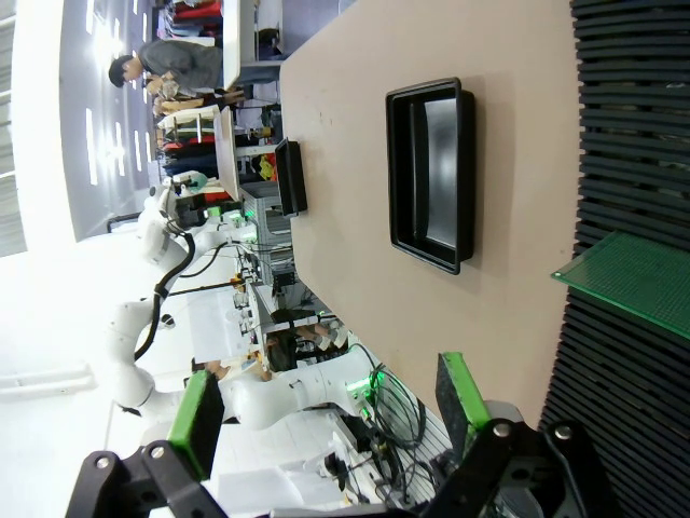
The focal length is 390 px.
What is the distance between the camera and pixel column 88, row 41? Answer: Estimated at 3673 mm.
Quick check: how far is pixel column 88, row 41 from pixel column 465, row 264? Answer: Straight line: 5588 mm.
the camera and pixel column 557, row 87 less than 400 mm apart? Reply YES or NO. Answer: YES.
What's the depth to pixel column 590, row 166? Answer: It's about 221 mm away.
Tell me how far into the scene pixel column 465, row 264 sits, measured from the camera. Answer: Roughly 406 mm.
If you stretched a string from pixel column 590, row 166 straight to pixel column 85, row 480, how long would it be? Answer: I'd say 300 mm.
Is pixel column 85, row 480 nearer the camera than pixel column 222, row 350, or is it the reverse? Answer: Pixel column 85, row 480 is nearer the lens.
